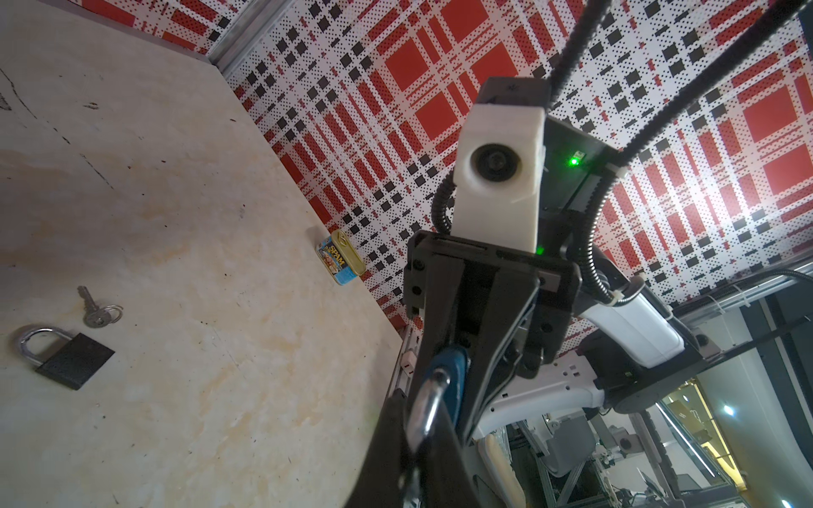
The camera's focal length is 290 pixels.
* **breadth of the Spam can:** 6.6 cm
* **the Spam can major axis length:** 9.3 cm
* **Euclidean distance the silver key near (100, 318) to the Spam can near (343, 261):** 35.3 cm
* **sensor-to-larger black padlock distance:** 22.7 cm
